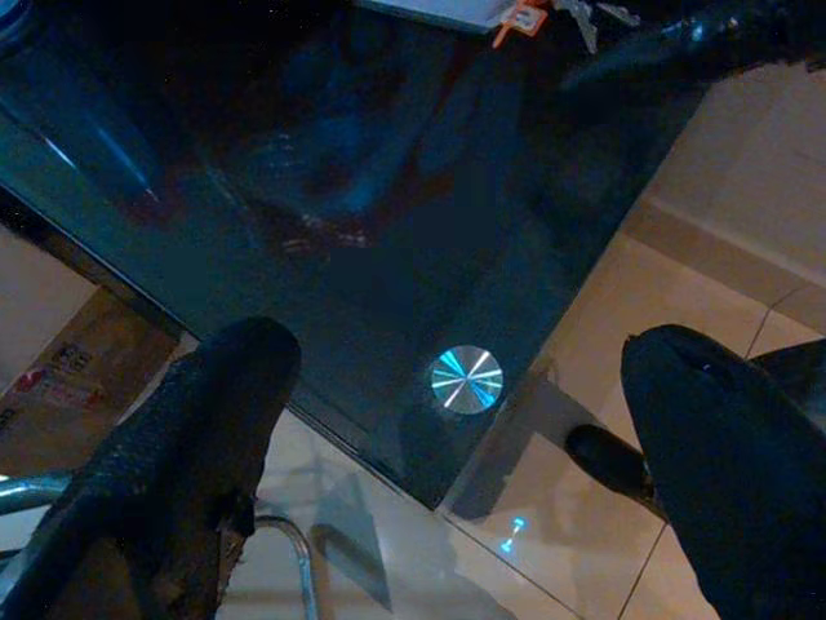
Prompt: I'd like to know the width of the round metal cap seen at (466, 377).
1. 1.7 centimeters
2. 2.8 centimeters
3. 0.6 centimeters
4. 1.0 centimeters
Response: 2.

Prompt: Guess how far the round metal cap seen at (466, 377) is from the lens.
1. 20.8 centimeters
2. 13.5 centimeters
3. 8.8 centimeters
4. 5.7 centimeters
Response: 1.

